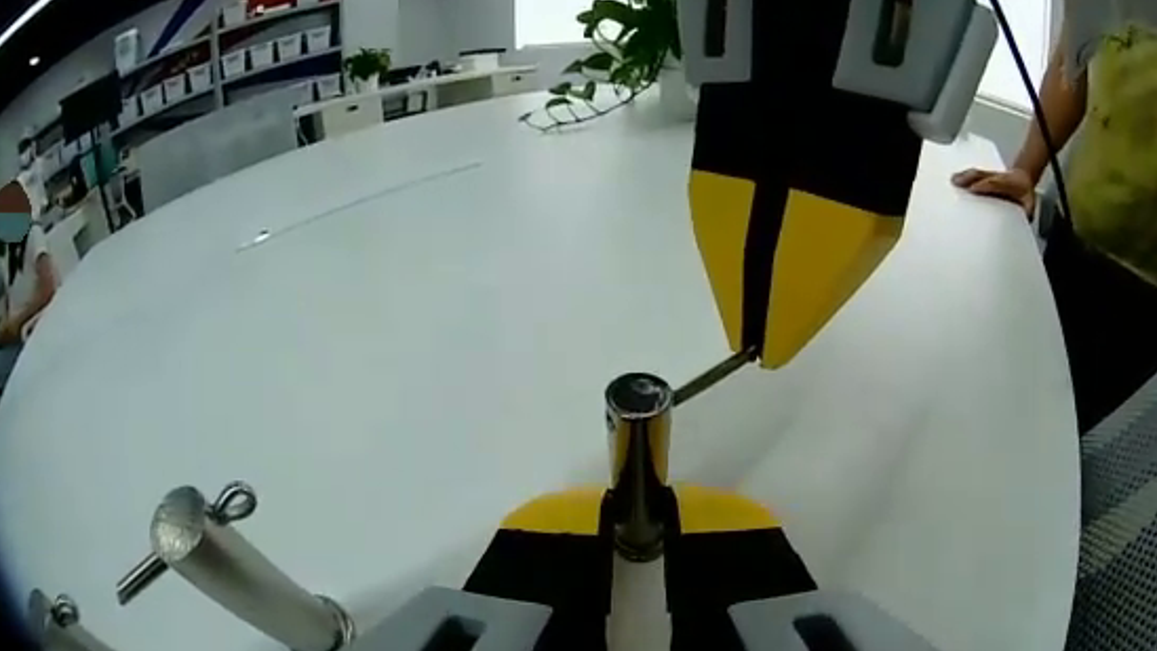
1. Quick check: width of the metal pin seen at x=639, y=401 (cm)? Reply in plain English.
The span of the metal pin seen at x=639, y=401 from edge to edge is 1.2 centimetres.
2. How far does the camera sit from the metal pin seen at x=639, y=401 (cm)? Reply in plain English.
The metal pin seen at x=639, y=401 lies at roughly 8.9 centimetres from the camera.
